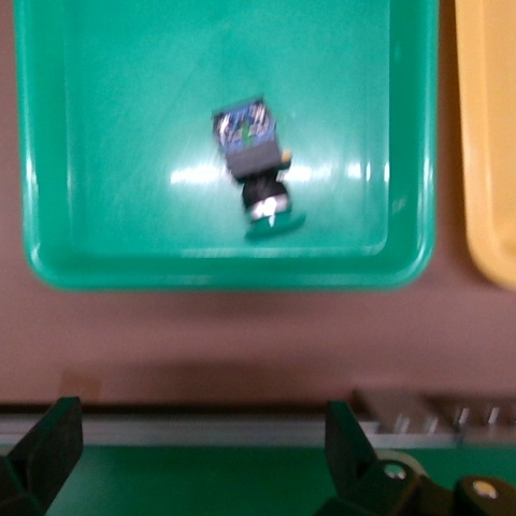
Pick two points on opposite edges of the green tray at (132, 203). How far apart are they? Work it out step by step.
Actual size: about 25.0 cm
Edges: (20, 144), (435, 144)
Size in the image = 435 - 20 = 415 px
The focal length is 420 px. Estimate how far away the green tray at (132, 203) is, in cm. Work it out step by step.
Distance = focal length * actual size / size in the image = 420 * 25.0 / 415 = 25.3 cm
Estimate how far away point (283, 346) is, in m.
0.28
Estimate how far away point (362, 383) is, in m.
0.28
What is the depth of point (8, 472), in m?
0.10
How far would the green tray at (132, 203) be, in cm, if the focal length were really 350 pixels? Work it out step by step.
Distance = focal length * actual size / size in the image = 350 * 25.0 / 415 = 21.1 cm
